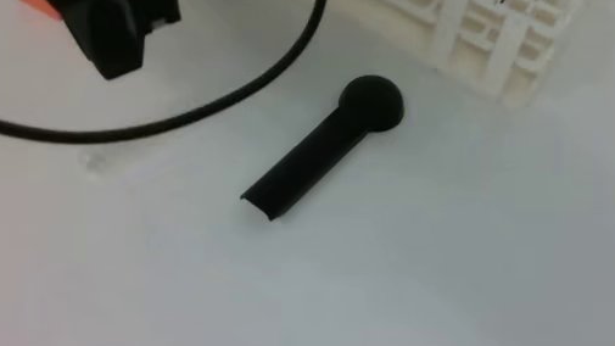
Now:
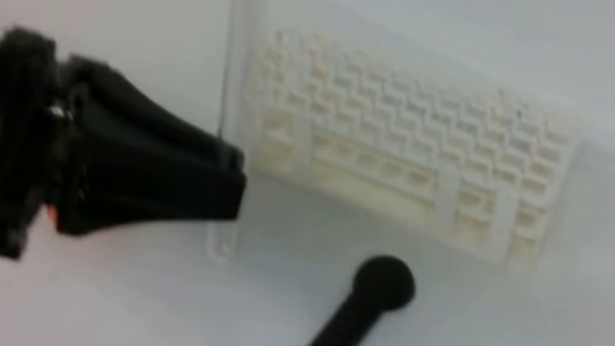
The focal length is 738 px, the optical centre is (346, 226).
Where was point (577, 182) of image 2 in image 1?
[587, 25]
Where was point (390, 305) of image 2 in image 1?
[377, 127]
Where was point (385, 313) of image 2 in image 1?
[371, 134]
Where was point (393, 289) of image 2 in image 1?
[382, 110]
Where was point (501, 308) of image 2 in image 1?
[489, 143]
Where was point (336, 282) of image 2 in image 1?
[323, 97]
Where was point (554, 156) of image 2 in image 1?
out of view
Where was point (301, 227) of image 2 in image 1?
[292, 37]
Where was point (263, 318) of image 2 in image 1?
[244, 124]
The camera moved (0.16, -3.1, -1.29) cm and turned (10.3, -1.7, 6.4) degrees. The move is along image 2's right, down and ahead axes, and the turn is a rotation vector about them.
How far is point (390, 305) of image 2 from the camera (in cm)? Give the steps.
In image 1: (377, 127)
Lens distortion: small
Corrected for the turn = (377, 127) rotated by (-10.3, 1.7, -6.4) degrees = (395, 256)
Disparity in y = 256 − 305 = -49 px
Pixels from centre = 256 − 226 = 30 px
Depth = (focal length × move down − pixels from centre × move ahead) / disparity = (738 × (-3.1) − 30 × (-1.29)) / (-49) = (-2287.8 − (-38.7)) / (-49) = -2249.1 / (-49) = 45.9 cm
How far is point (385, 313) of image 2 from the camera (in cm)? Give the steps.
In image 1: (371, 134)
Lens distortion: small
Corrected for the turn = (371, 134) rotated by (-10.3, 1.7, -6.4) degrees = (390, 263)
Disparity in y = 263 − 313 = -50 px
Pixels from centre = 263 − 226 = 37 px
Depth = (focal length × move down − pixels from centre × move ahead) / disparity = (738 × (-3.1) − 37 × (-1.29)) / (-50) = (-2287.8 − (-47.73)) / (-50) = -2240.07 / (-50) = 44.8 cm
